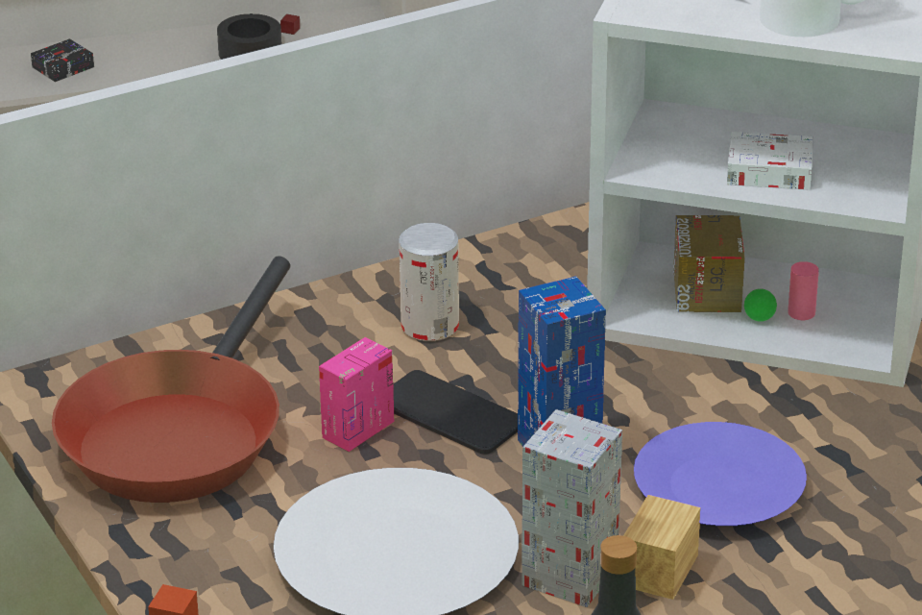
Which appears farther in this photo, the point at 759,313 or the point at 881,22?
the point at 759,313

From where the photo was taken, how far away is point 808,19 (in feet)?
8.859

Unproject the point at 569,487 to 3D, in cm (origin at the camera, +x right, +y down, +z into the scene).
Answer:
(10.3, 17.2, 250.0)

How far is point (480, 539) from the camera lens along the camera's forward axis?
264.5 centimetres

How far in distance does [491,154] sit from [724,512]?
660 millimetres

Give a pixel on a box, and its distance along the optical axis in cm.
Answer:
[356,394], 275.8 cm

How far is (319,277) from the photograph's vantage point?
3.127 meters

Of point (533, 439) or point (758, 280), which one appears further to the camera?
point (758, 280)

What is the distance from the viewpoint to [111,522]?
268.8 centimetres

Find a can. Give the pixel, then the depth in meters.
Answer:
(429,282), 2.911 meters

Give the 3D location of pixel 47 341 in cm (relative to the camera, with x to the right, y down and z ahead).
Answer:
(-47.1, 3.9, 298.3)

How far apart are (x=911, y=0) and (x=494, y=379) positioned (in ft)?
2.002

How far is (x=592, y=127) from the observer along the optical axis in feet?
9.233

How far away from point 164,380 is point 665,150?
0.607 m

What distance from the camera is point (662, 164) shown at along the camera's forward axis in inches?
113.19

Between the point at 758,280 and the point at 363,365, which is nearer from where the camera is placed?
the point at 363,365

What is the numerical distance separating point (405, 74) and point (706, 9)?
16.81 inches

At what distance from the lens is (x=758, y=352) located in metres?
2.909

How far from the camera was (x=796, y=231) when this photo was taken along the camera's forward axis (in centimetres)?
303.6
